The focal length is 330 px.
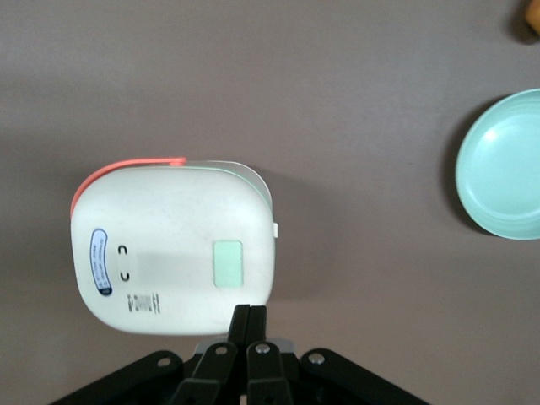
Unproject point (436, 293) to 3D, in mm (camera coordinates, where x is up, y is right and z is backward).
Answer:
(-135, 243, -483)

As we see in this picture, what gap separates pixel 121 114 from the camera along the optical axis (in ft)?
1.44

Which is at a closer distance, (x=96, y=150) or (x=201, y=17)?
(x=201, y=17)

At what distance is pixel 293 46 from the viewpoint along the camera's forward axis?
42.1 cm

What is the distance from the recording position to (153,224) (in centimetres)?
28.2

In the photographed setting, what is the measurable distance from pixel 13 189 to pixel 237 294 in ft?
1.28

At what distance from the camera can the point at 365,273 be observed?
0.48 m

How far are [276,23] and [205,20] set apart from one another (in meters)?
0.09

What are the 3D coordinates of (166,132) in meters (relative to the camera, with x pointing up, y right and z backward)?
(0.097, -0.146, -0.442)

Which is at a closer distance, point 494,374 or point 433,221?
point 433,221

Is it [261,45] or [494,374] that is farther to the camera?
[494,374]

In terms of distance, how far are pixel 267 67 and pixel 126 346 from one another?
1.535 feet

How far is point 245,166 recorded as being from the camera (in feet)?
1.35

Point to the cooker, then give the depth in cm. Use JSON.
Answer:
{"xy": [169, 245], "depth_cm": 28.4}

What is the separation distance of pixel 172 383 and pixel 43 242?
499mm

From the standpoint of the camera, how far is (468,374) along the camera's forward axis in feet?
1.67

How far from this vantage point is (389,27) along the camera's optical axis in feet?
1.36

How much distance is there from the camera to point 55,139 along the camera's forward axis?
0.45 meters
